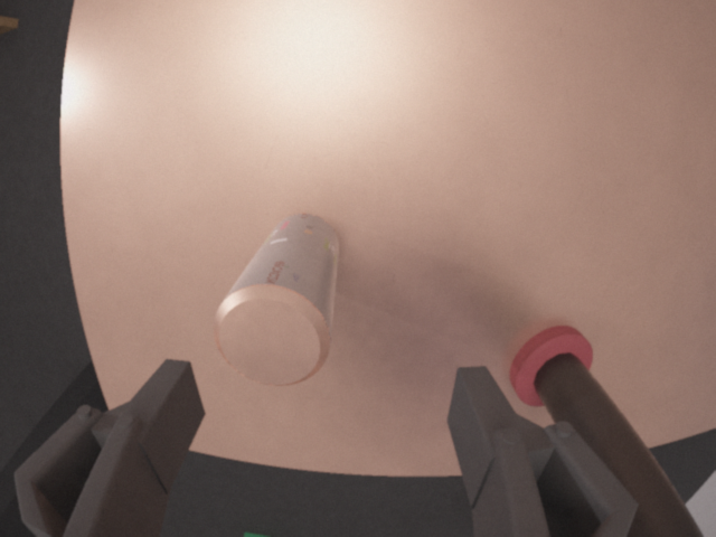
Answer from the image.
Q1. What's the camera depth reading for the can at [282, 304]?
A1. Estimated at 14.2 centimeters.

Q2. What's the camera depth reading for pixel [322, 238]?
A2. Estimated at 22.4 centimeters.

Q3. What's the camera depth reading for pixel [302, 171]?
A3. Estimated at 25.2 centimeters.

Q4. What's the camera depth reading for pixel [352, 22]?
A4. Estimated at 21.2 centimeters.

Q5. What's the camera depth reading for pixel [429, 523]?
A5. Estimated at 179.8 centimeters.

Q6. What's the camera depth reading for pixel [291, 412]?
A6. Estimated at 33.9 centimeters.

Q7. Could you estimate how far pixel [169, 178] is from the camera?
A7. Estimated at 25.0 centimeters.

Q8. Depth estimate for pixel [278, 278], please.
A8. About 15.1 centimeters.

